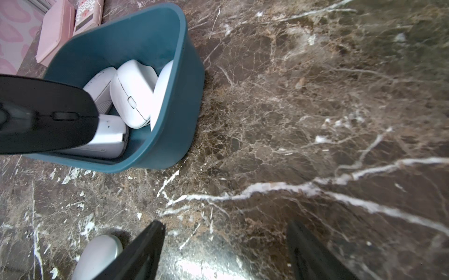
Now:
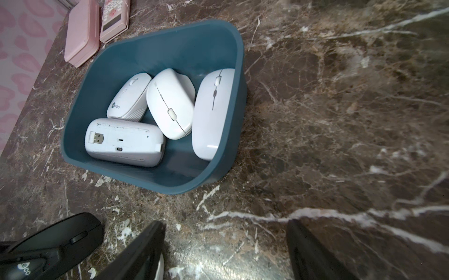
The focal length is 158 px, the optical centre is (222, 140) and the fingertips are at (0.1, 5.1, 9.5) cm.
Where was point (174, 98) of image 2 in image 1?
[134, 87]
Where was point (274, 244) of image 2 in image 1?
[228, 222]
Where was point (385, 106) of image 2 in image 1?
[329, 79]
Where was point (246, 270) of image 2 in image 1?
[201, 251]
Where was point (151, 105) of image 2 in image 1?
[113, 96]
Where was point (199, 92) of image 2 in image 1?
[158, 80]
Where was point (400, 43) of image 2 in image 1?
[342, 20]
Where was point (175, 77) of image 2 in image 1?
[137, 67]
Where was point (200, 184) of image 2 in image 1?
[150, 164]
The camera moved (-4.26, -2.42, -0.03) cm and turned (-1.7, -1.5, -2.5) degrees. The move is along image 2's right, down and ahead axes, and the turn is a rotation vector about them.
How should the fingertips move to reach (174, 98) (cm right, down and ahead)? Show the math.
Same point in image 1: (134, 87)
Lens distortion: small
With the camera's turn undone = (134, 87) rotated by (1.7, 1.5, 2.5) degrees = (141, 79)
Disparity in x = 141 − 174 = -33 px
Pixels from centre = 141 − 222 = -81 px
Depth = (focal length × move right − pixels from centre × move ahead) / disparity = (158 × (-4.26) − (-81) × (-0.03)) / (-33) = (-673.08 − 2.43) / (-33) = -675.51 / (-33) = 20.5 cm
Right of the camera ≈ -6.3 cm
Down from the camera ≈ -5.1 cm
Offset = (right, down, depth) − fingertips = (-6.3, -5.1, 20.5) − (0.1, 5.1, 9.5) = (-6.4, -10.2, 11.0) cm
Between the fingers? no
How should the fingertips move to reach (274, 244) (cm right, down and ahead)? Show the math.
Same point in image 1: (228, 222)
Lens distortion: small
With the camera's turn undone = (228, 222) rotated by (1.7, 1.5, 2.5) degrees = (229, 216)
Disparity in x = 229 − 274 = -45 px
Pixels from centre = 229 − 222 = 7 px
Depth = (focal length × move right − pixels from centre × move ahead) / disparity = (158 × (-4.26) − 7 × (-0.03)) / (-45) = (-673.08 − (-0.21)) / (-45) = -672.87 / (-45) = 15.0 cm
Right of the camera ≈ 5.0 cm
Down from the camera ≈ 9.2 cm
Offset = (right, down, depth) − fingertips = (5.0, 9.2, 15.0) − (0.1, 5.1, 9.5) = (4.9, 4.1, 5.5) cm
Between the fingers? no
